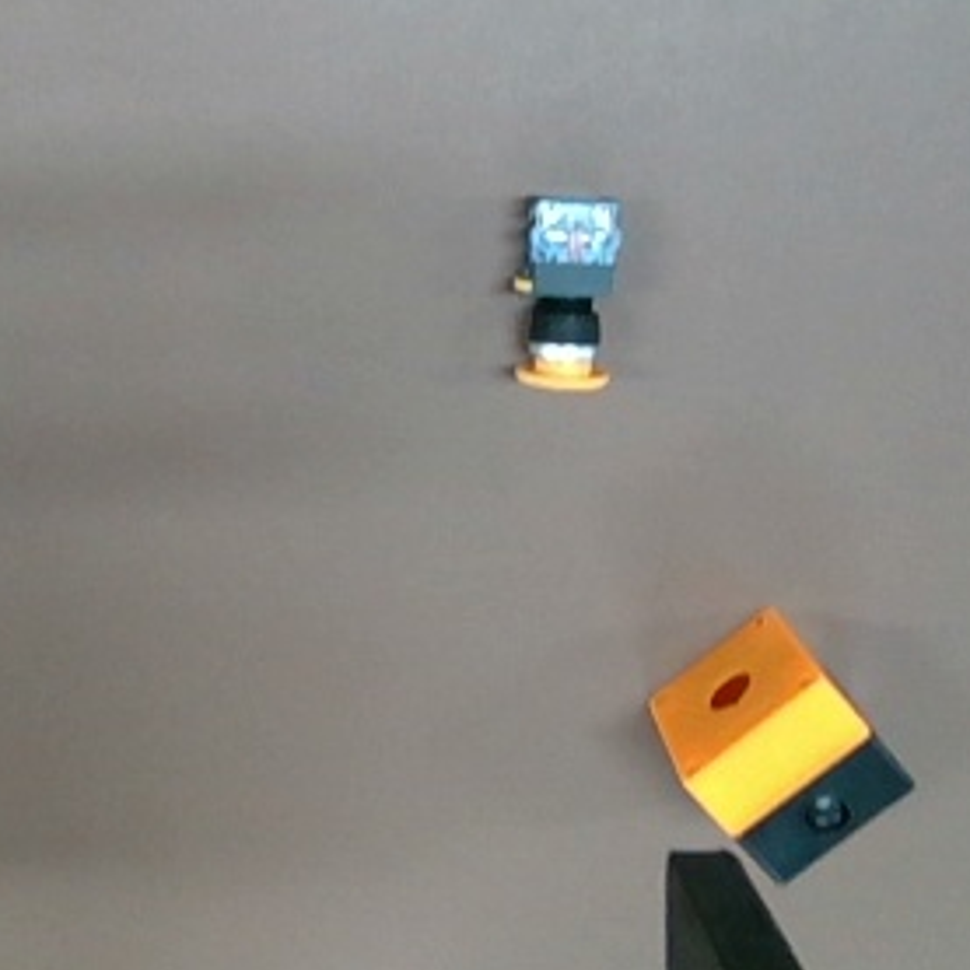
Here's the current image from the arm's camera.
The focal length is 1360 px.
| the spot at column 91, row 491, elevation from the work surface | 0 centimeters. |
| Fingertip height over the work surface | 42 centimeters. |
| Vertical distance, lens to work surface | 57 centimeters. |
